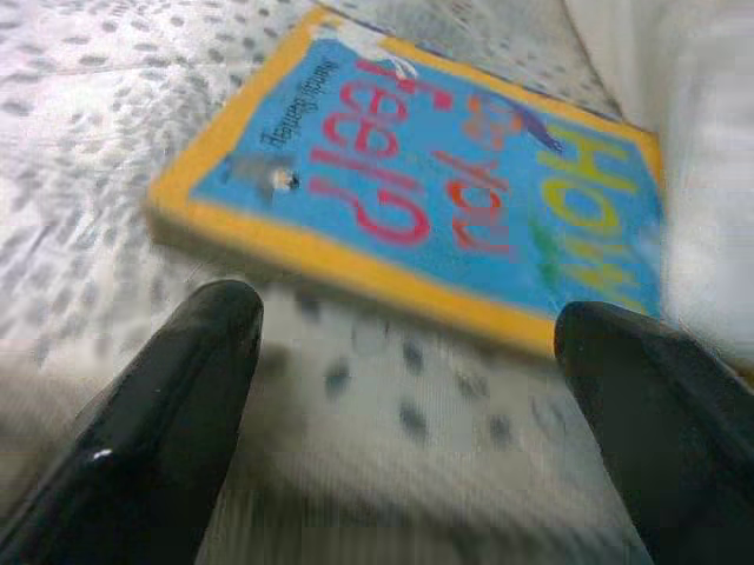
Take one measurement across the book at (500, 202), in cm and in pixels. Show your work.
Physical size ≈ 15.3 cm
Opposite edges: (216, 116), (656, 250)
Apparent size = √((656 - 216)² + (250 - 116)²) = 460 px
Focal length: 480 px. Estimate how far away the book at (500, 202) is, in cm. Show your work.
Depth = focal length × physical size / apparent size = 480 × 15.3 / 460 = 16.0 cm
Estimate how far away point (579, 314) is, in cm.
9.6
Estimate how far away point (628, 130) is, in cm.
21.8
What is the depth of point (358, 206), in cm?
14.3
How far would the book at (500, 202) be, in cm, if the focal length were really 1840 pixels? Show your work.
Depth = focal length × physical size / apparent size = 1840 × 15.3 / 460 = 61.2 cm
